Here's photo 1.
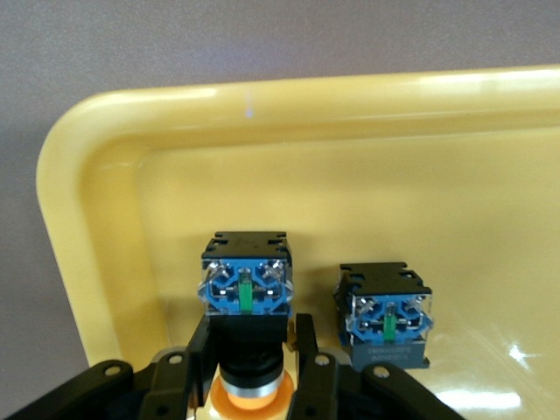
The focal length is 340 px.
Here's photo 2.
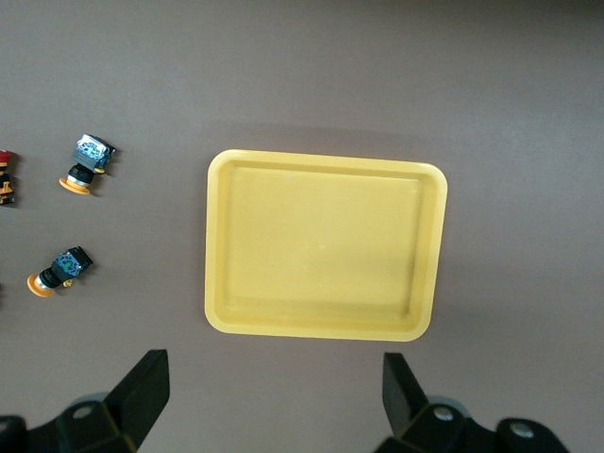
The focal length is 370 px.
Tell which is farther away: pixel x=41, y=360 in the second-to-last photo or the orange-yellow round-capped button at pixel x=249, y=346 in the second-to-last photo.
pixel x=41, y=360 in the second-to-last photo
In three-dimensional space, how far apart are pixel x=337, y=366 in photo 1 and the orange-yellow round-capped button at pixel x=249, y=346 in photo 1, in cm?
roughly 4.3 cm
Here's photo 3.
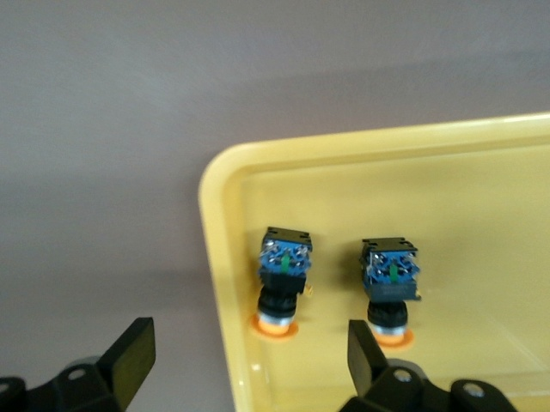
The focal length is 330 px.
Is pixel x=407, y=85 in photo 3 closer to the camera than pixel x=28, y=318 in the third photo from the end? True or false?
false
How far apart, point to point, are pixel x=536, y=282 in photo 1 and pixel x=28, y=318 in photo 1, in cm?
roughly 25.7 cm
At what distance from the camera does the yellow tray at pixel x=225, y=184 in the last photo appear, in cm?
roughly 21.9 cm
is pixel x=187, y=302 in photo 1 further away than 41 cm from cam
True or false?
false
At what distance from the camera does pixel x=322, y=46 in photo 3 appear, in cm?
roughly 22.2 cm
